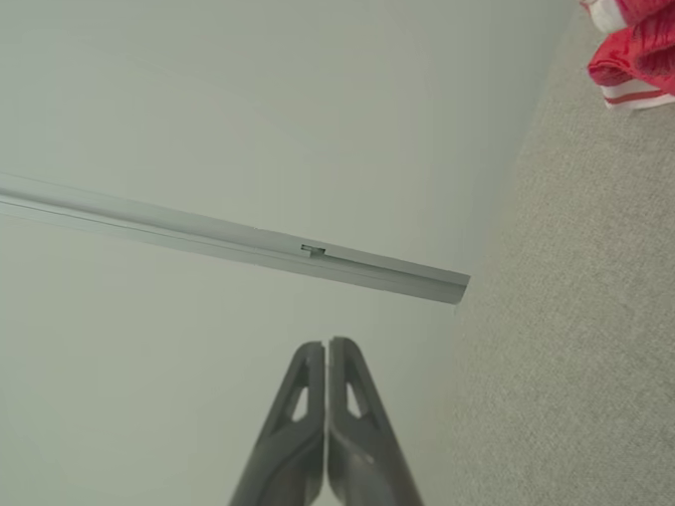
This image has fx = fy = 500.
The picture puts pixel <171, 239> at a depth of 28.8 inches.
The picture puts pixel <557, 210> at a depth of 12.4 inches.
The picture puts pixel <158, 312> at a depth of 30.4 inches.
The picture puts pixel <38, 441> at a depth of 33.3 inches.
The picture puts pixel <166, 274> at a depth of 29.6 inches.
The picture puts pixel <301, 272> at a depth of 29.8 inches.
Pixel <202, 107> is at a depth of 26.3 inches.
